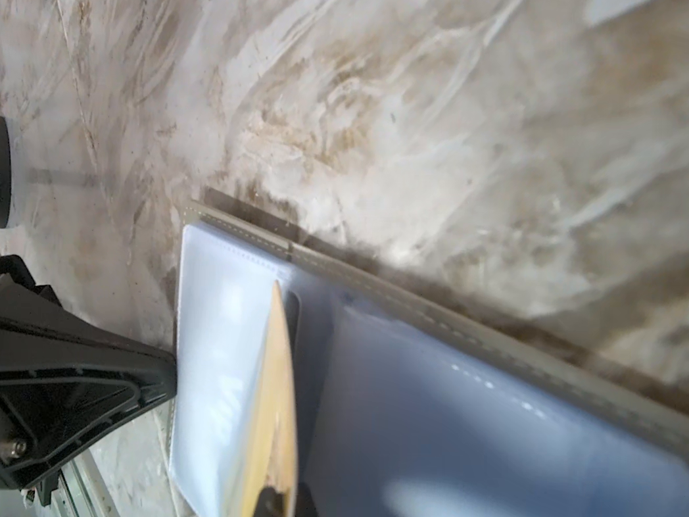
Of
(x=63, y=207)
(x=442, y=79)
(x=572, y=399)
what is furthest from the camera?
(x=63, y=207)

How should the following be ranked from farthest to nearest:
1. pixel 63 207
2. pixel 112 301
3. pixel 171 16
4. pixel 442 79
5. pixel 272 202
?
pixel 63 207 → pixel 112 301 → pixel 171 16 → pixel 272 202 → pixel 442 79

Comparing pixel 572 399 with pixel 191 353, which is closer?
pixel 572 399

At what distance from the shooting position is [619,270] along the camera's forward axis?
7.7cm

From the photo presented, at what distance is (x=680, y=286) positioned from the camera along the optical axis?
0.237 ft

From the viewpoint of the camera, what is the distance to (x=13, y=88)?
386 millimetres

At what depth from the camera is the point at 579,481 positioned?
2.80 inches

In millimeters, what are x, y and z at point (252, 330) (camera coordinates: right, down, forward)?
(-27, 19, 123)

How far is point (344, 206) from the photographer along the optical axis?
11.4 cm

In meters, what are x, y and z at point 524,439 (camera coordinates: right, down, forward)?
(0.028, 0.027, 0.076)

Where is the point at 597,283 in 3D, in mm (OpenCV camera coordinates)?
(41, 4, 79)

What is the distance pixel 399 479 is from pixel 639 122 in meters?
0.071

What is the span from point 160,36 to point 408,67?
0.130 meters

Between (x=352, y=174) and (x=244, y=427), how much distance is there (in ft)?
0.237

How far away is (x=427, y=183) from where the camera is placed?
0.099 m

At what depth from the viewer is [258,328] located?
0.396 ft

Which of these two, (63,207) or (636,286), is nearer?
(636,286)

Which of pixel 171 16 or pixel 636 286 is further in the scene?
pixel 171 16

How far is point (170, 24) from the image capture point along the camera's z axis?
0.173 metres

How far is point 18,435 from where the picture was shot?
0.156 meters

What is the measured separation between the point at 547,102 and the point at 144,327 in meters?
0.185

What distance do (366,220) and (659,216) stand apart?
0.182 ft
